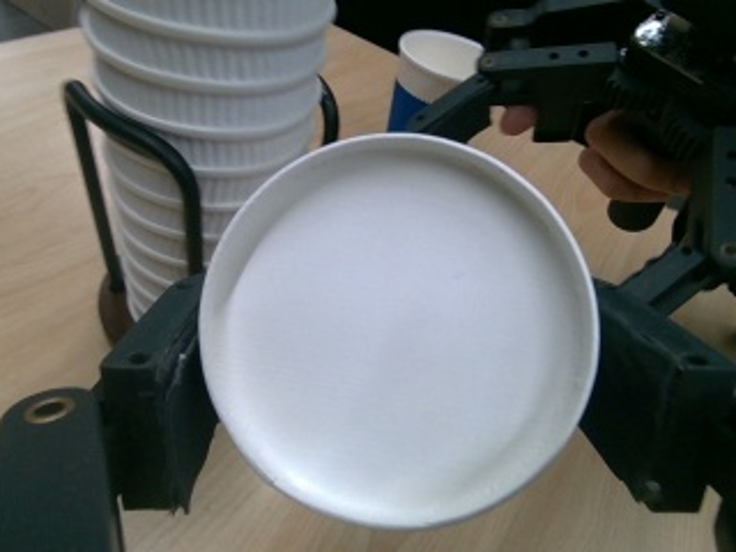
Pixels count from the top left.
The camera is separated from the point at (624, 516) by 9.5 inches.
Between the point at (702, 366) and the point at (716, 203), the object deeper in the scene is the point at (716, 203).
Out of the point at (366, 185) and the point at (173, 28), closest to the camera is the point at (366, 185).
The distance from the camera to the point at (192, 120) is 5.8 inches.
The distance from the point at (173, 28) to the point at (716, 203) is 6.4 inches.
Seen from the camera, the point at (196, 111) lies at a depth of 5.8 inches.
